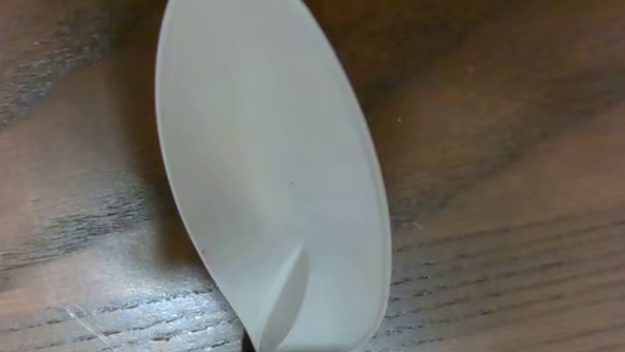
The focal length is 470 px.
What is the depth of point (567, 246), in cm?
8.1
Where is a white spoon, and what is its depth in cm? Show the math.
Position in the image: (268, 148)
Edges: (191, 235), (380, 174)
Size in the image = sqrt((380 - 191)**2 + (235 - 174)**2) = 199 px
Physical size ~ 3.3 cm
Depth = focal length * physical size / size in the image = 470 * 3.3 / 199 = 7.8 cm
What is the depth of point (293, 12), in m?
0.063
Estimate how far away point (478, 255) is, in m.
0.082
